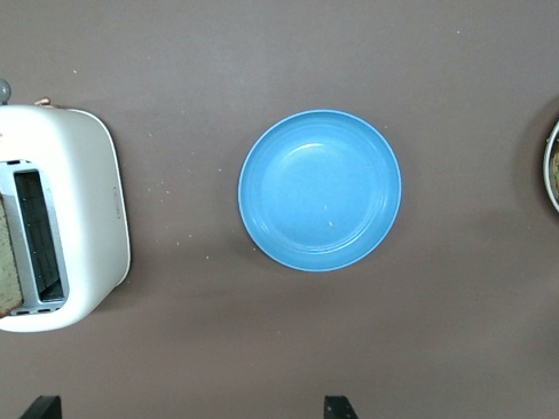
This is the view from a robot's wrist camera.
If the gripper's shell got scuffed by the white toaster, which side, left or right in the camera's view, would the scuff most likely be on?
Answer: left
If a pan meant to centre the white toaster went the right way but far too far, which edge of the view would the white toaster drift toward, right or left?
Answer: right
